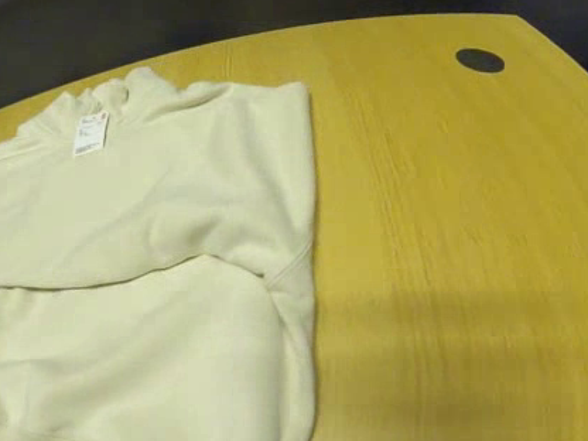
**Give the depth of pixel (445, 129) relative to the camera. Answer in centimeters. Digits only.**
38.2

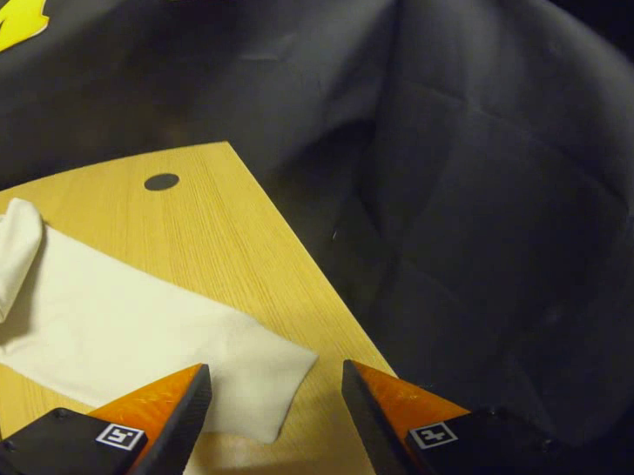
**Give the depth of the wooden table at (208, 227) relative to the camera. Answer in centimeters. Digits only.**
28.9

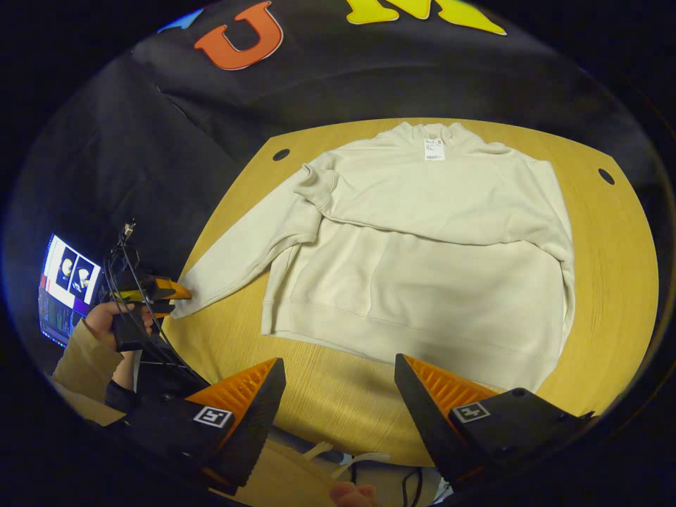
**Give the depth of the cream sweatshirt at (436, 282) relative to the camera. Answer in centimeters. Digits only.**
25.7

